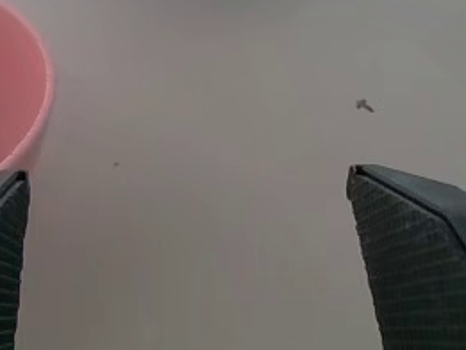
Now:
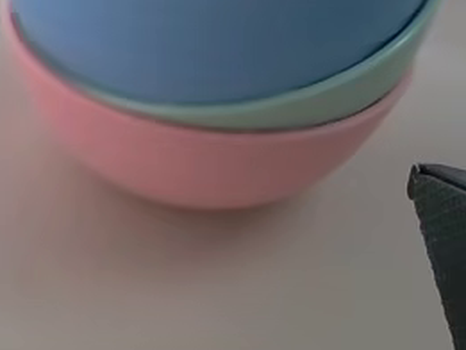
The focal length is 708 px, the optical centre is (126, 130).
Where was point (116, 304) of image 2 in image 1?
[334, 245]
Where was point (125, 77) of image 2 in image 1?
moved
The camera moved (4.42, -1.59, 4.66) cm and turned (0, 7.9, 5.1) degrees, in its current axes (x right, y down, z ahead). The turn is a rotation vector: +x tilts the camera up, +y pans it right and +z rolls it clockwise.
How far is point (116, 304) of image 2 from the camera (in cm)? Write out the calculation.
Match in image 1: (334, 245)
Lens distortion: small
With the camera's turn undone = (334, 245) rotated by (0, -7.9, -5.1) degrees = (241, 227)
Disparity in x = 241 - 116 = 125 px
Pixels from centre = 241 - 126 = 115 px
Depth = (focal length * move right - pixels from centre * move ahead) / disparity = (708 * 4.42 - 115 * 4.66) / 125 = (3129.36 - 535.9) / 125 = 2593.46 / 125 = 20.7 cm
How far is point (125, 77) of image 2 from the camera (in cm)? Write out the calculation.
Match in image 1: it moved, so can't triangulate
Depth by eye ~ 18.5 cm
